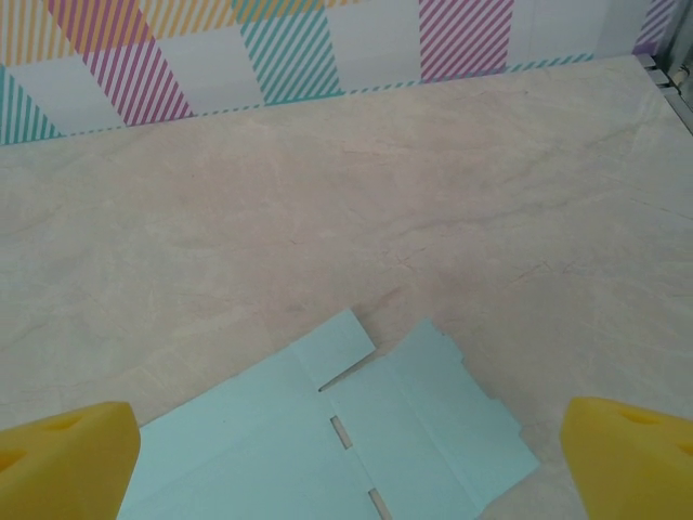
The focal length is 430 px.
Query: I need the actual distance from pixel <592, 270> to pixel <494, 62>, not the on-screen one.
Result: approx. 0.266 m
Query: what depth is pixel <494, 62> at
Result: approx. 0.440 m
Query: Find the distance between pixel <635, 245> and the camera.
Result: approx. 0.287 m
Query: camera to pixel <420, 405> longer than camera to pixel <227, 245>? True or false?
Result: false
Query: Is pixel <449, 346> less than 0.4 m away from where the picture was taken? True or false?
Result: true
Query: How far is pixel <592, 270> from where the picture was taken?
Result: approx. 0.282 m
Query: Pixel <635, 245> from pixel <218, 17>, distance?
Result: approx. 0.408 m
Query: Please report the distance between the lens and pixel <218, 17>.
Result: approx. 0.408 m
